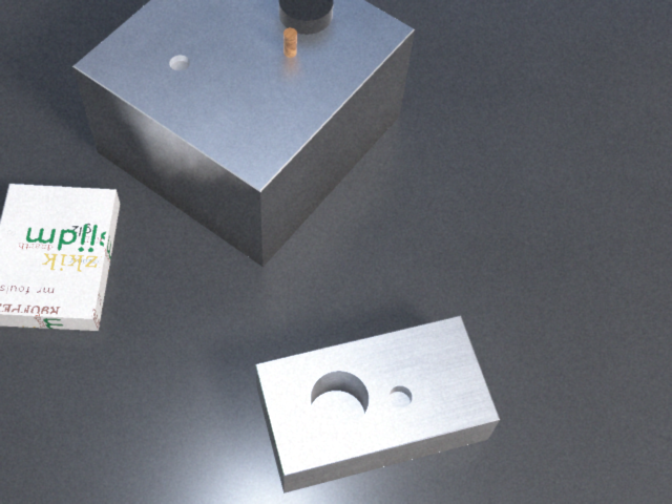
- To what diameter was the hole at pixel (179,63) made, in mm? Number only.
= 9
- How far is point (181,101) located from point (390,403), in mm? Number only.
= 162
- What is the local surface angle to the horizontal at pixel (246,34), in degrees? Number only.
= 0
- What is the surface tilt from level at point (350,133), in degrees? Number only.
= 90
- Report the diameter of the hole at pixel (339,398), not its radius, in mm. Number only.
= 25
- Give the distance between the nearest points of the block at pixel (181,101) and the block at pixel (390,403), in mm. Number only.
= 59
